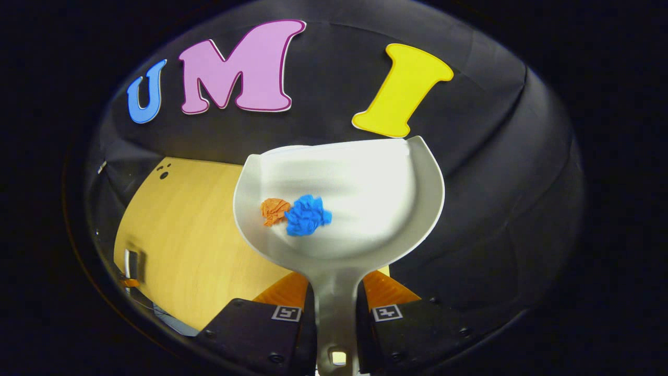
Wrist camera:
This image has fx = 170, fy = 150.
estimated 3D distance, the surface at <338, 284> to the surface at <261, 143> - 38 cm.
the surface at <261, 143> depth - 37 cm.
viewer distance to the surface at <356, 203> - 17 cm.
